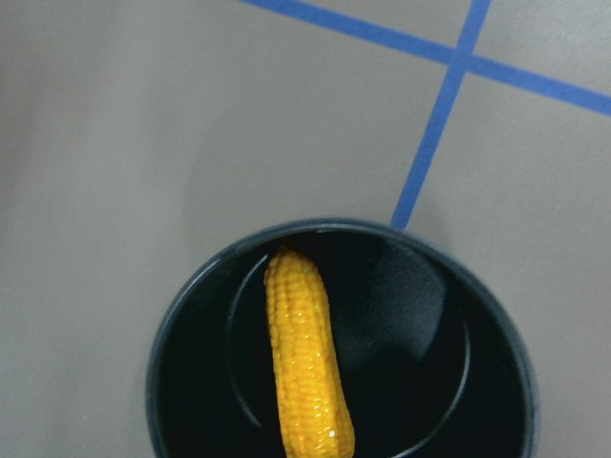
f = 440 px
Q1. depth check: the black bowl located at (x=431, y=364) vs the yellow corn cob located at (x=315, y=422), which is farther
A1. the black bowl

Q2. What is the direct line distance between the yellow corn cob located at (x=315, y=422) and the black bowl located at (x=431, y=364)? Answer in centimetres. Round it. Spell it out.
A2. eight centimetres

